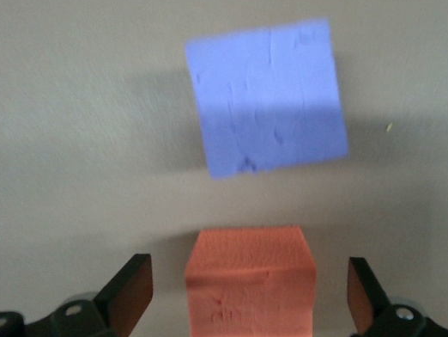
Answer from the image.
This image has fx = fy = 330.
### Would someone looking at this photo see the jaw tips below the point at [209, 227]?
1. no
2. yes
2.

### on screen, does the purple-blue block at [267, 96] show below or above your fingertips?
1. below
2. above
2.

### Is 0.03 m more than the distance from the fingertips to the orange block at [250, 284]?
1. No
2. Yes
2.

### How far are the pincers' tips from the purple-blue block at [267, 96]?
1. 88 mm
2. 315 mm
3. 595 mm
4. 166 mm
1.

